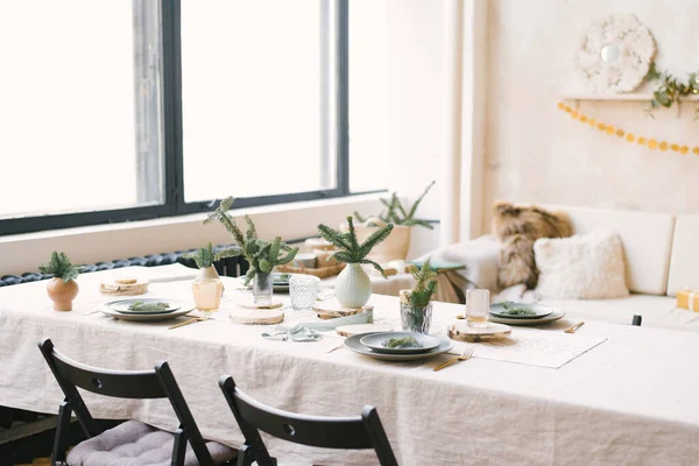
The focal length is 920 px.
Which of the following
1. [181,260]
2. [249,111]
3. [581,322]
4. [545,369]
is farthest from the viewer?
[249,111]

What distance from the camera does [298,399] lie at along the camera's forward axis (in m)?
2.39

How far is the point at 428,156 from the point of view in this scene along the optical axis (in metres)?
6.24

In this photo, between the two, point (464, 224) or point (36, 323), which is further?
point (464, 224)

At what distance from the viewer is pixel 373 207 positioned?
6.13 meters

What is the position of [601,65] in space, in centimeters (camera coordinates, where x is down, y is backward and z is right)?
(-97, -537, 147)

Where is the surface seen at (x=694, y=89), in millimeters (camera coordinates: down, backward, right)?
(-790, -5066, 1896)

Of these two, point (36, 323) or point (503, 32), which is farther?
point (503, 32)

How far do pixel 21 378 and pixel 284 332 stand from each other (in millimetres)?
880

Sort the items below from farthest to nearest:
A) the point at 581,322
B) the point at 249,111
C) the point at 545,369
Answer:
the point at 249,111, the point at 581,322, the point at 545,369

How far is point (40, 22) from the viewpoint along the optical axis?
4.12m

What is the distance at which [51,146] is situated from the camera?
4230 mm

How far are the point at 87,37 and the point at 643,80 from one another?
3.05 metres

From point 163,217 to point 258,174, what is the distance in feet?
2.88

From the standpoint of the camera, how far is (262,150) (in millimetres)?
5520

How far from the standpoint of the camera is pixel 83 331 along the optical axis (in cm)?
277

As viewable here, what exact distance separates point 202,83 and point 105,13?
751mm

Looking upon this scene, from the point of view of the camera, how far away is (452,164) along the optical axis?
587cm

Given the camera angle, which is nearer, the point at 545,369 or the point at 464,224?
the point at 545,369

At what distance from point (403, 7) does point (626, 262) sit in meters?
2.40

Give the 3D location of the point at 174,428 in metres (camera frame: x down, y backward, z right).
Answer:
(0.54, -2.56, -0.49)

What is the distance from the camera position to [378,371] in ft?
7.34

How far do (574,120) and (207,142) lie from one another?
220cm
